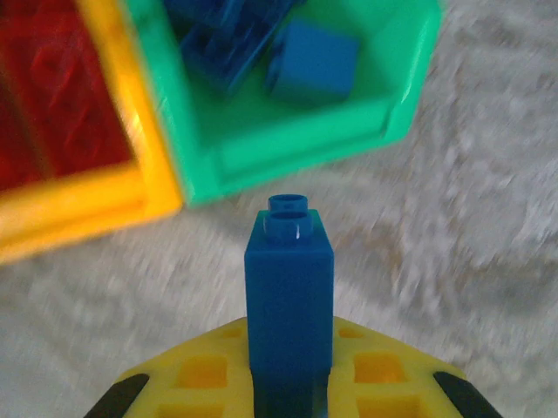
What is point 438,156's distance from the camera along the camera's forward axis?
8.79 inches

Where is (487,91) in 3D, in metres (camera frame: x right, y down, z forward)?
(0.143, -0.083, 0.236)

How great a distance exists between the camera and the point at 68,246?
17.2 cm

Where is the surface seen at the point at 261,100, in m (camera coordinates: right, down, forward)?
(-0.013, -0.063, 0.197)

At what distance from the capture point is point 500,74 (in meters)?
0.239

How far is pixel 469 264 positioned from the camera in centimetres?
22.2

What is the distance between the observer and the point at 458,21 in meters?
0.235

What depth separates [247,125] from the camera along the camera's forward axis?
0.194 metres

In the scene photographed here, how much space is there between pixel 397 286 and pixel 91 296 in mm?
171

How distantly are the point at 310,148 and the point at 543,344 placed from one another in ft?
0.697

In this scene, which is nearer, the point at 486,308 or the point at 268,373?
the point at 268,373

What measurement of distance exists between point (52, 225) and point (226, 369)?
11.2 centimetres

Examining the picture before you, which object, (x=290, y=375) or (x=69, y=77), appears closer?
(x=290, y=375)

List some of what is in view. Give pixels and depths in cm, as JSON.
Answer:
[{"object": "yellow bin", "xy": [78, 205], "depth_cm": 13.7}, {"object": "teal bin", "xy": [296, 148], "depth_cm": 16.2}]

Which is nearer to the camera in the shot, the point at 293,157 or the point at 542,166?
the point at 293,157

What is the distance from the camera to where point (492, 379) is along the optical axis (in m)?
0.218

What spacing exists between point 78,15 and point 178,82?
65 millimetres

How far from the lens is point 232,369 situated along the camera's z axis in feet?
0.212
